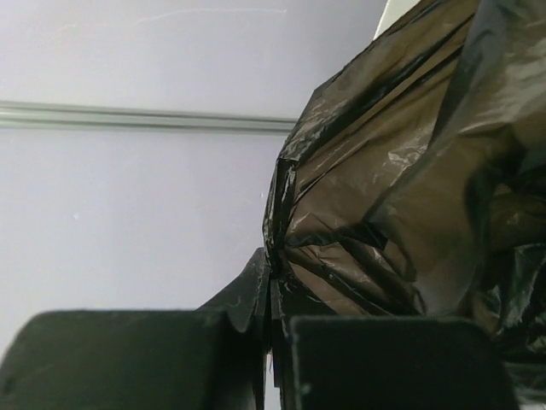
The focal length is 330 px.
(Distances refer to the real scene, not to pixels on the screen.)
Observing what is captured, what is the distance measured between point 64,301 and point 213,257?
199 millimetres

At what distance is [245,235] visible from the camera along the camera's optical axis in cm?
54.7

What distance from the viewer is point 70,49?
0.519 m

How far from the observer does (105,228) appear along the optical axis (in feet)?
1.586

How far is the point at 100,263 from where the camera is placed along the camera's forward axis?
0.451 metres

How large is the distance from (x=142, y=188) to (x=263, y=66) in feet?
1.099

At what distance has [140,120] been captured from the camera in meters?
0.621

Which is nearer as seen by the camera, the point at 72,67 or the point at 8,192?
the point at 8,192

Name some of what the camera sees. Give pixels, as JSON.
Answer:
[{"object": "film", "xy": [384, 196]}]

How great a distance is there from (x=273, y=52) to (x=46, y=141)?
1.415 ft

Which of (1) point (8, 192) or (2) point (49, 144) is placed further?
(2) point (49, 144)

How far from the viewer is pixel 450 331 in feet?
0.078

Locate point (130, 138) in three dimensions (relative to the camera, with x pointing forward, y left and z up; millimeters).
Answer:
(603, 261, 126)

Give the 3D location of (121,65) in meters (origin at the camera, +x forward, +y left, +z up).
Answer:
(0.565, 0.262, 0.245)

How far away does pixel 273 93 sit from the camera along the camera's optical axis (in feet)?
2.344

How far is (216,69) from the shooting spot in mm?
630

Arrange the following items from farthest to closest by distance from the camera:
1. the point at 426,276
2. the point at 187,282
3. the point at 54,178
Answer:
the point at 54,178 → the point at 187,282 → the point at 426,276

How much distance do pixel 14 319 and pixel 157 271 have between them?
16.7 cm
